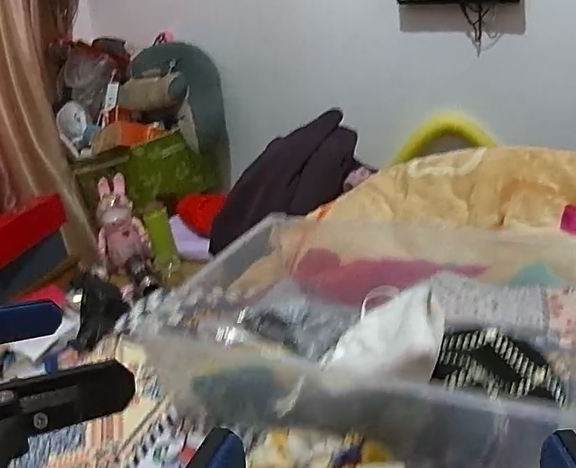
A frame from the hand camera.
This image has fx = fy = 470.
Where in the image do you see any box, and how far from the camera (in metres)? (555, 303), 0.285 m
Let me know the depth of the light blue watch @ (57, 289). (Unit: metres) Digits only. Not in this picture
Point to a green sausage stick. No green sausage stick in view
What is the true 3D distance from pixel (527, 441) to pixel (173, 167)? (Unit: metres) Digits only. 1.720
